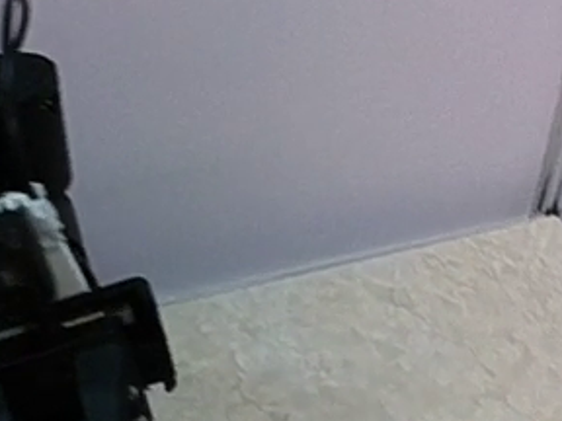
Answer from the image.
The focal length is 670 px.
Query: Give me the direct distance from point (239, 359) to point (348, 250). Measure in inches.
Result: 9.7
Query: Say the depth of point (449, 310). Measure in inches.
Result: 27.5
Query: i need the depth for point (207, 123)
Measure in inches.
Result: 25.8
Query: I want to know how far point (348, 250) is from the camera. Measure in inches.
Result: 32.5
Query: Verify: point (239, 359) has smaller depth from the camera than point (414, 242). Write 1 for yes and 0 for no.
Result: 1
